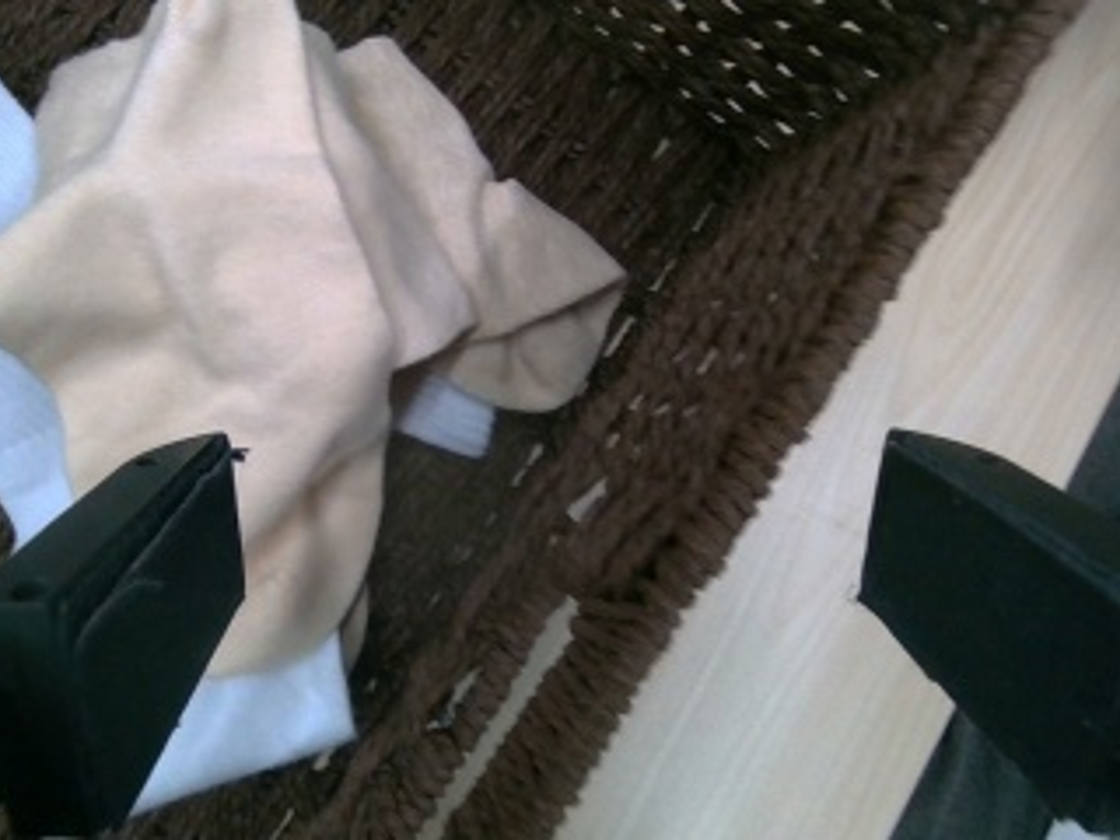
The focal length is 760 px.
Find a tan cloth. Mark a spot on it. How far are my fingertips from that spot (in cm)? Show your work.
Where the fingertips would meet: at (544, 470), depth: about 11.4 cm
Tan cloth: at (271, 239), depth: about 15.8 cm
Ahead = object depth - fingertip depth = 15.8 - 11.4 = 4.4 cm
Right of the fingertips: about -5.3 cm
Down from the fingertips: about -4.5 cm
Straight-line distance = sqrt(ahead^2 + right^2 + down^2) = sqrt(4.4^2 + (-5.3)^2 + (-4.5)^2) = 8.2 cm
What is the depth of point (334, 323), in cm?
16.2
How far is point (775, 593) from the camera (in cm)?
24.7
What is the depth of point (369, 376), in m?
0.166
